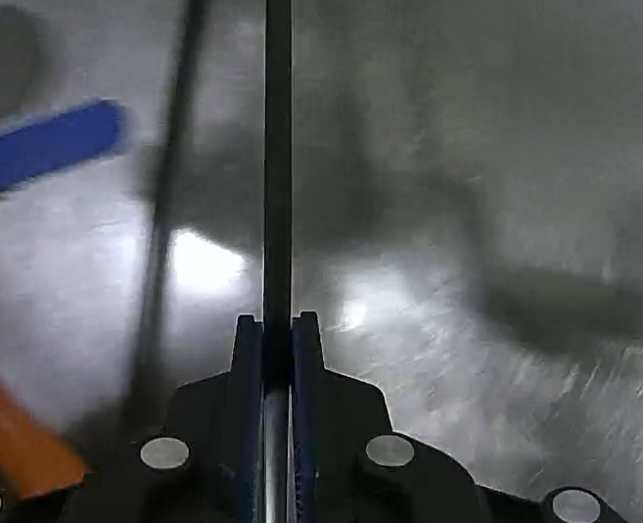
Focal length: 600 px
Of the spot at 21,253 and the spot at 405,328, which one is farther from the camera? The spot at 21,253 is further.
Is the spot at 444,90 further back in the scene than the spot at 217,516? yes
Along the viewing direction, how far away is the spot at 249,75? The camera is 21.6 cm from the spot at 249,75.
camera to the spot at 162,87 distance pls Somewhere near 24.2 cm.
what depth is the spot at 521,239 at Roughly 16.8 cm from the viewpoint.
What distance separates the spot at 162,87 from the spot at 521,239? Straight line: 16.0 cm.
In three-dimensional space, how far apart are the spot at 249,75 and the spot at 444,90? They're about 7.8 cm apart.
